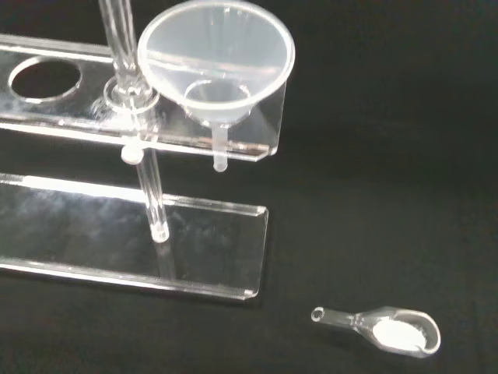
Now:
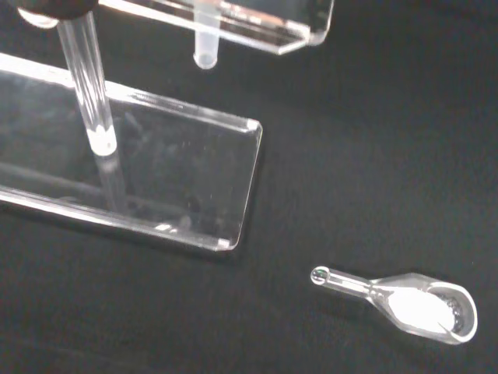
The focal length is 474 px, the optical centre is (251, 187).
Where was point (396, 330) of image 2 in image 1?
[380, 352]
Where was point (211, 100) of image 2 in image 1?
[231, 197]
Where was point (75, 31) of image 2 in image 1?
[146, 163]
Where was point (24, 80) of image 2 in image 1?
[105, 200]
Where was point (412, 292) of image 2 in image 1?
[387, 321]
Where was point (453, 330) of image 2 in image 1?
[424, 347]
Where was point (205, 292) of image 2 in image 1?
[236, 331]
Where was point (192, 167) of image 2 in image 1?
[221, 244]
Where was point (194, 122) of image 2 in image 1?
[220, 213]
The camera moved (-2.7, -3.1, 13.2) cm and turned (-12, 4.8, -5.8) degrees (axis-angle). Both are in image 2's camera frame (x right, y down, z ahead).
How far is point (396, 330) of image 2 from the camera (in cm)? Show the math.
Match in image 1: (380, 352)
Lens distortion: small
With the camera's turn undone = (380, 352) rotated by (12, -4.8, 5.8) degrees = (322, 254)
Shift in y = 254 - 330 = -76 px
Pixels from centre = 254 - 187 = 67 px
Depth = (focal length * move down - pixels from centre * move ahead) / shift = (474 * (-3.1) - 67 * 13.2) / (-76) = (-1469.4 - 884.4) / (-76) = -2353.8 / (-76) = 31.0 cm
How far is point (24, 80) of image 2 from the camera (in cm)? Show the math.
Match in image 1: (105, 200)
Lens distortion: small
With the camera's turn undone = (105, 200) rotated by (12, -4.8, 5.8) degrees = (61, 81)
Shift in x = 61 - 24 = 37 px
Pixels from centre = 61 - 251 = -190 px
Depth = (focal length * move right - pixels from centre * move ahead) / shift = (474 * (-2.7) - (-190) * 13.2) / 37 = (-1279.8 - (-2508)) / 37 = 1228.2 / 37 = 33.2 cm
